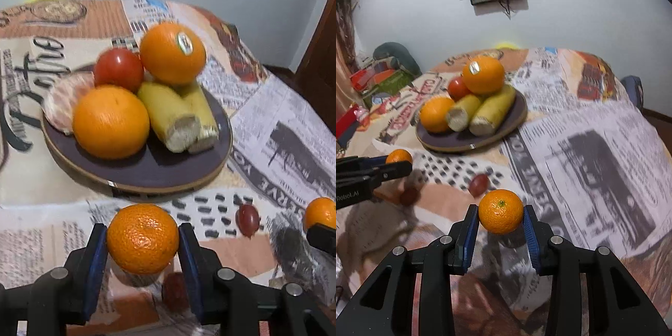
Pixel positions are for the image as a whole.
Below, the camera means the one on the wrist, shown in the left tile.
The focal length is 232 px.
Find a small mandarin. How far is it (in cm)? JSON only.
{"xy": [142, 237], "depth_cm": 10.0}
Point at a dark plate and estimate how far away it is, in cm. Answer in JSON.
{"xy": [162, 169], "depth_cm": 19.8}
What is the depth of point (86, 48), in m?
0.34
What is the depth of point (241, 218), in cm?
18.0
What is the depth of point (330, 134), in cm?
31.1
